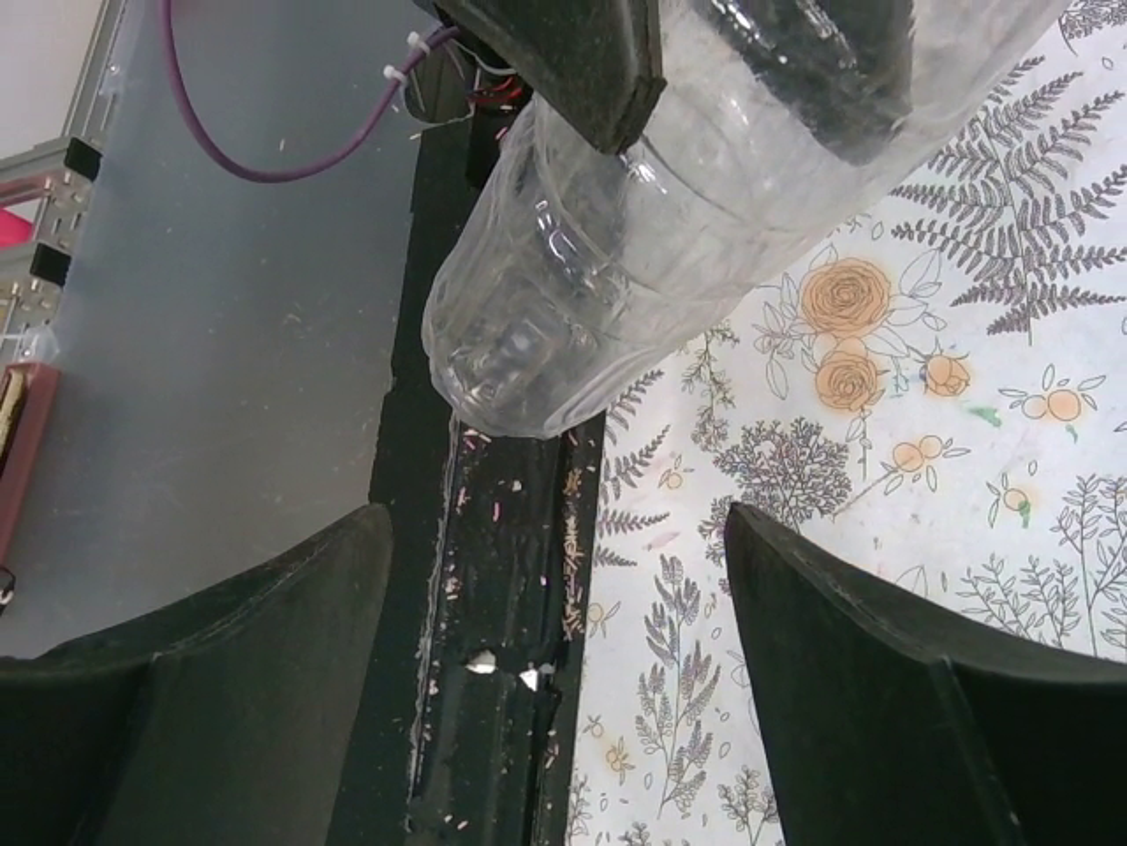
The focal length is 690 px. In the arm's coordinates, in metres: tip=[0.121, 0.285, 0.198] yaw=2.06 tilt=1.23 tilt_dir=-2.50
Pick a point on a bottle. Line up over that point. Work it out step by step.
Bottle: at (592, 263)
Where the gripper would land: (722, 595)
Offset right in the image ≈ 0.019 m (as if seen from straight overhead; perspective puts the point's pixel left of the landing spot)
Offset up in the image ≈ 0.041 m
Image right, in the arm's axes = (cos(yaw), sin(yaw)) = (cos(2.06), sin(2.06)) = (-0.470, 0.883)
Image up, in the arm's axes = (-sin(yaw), cos(yaw)) = (-0.883, -0.470)
Move = offset right × image right + offset up × image up = 0.019 × (-0.470, 0.883) + 0.041 × (-0.883, -0.470) = (-0.045, -0.002) m
New position = tip + move = (0.121, 0.285) + (-0.045, -0.002) = (0.076, 0.283) m
Length of the move = √((-0.045)² + (-0.002)²) = 0.045 m
Lined up before the move (within 0.02 m)? 0.045 ≥ 0.02, so no
